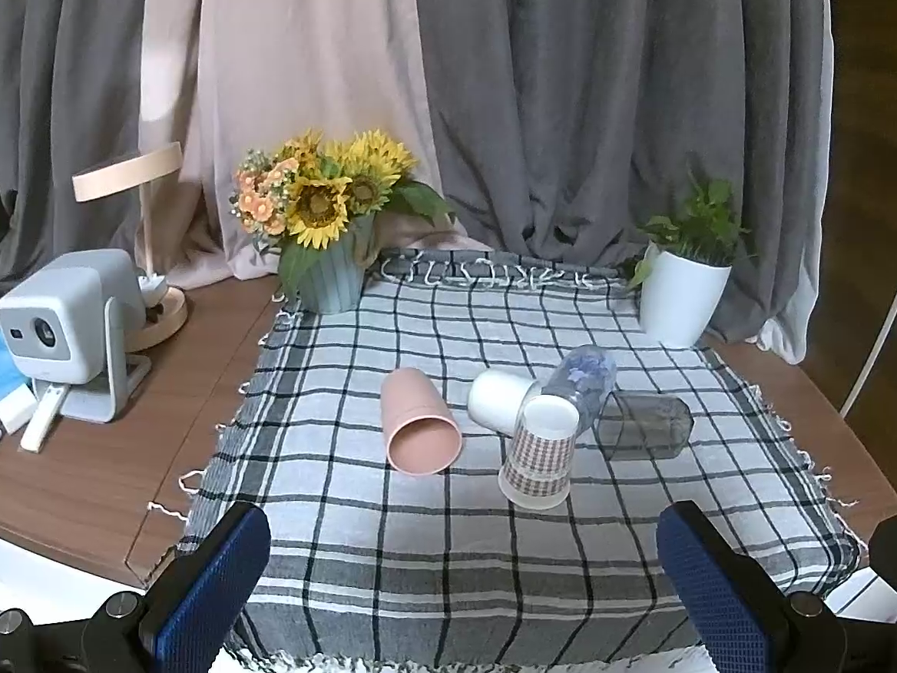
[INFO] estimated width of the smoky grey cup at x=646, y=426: 7.2 cm.
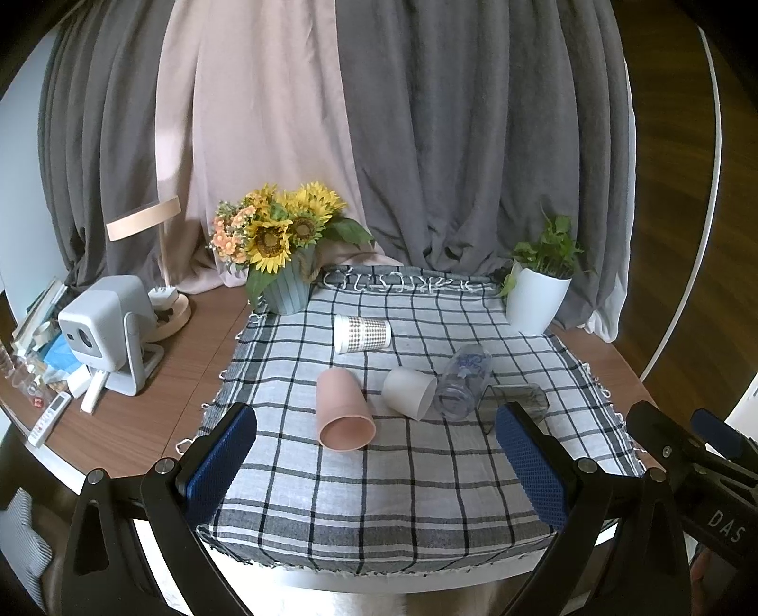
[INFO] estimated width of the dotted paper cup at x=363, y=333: 5.9 cm.
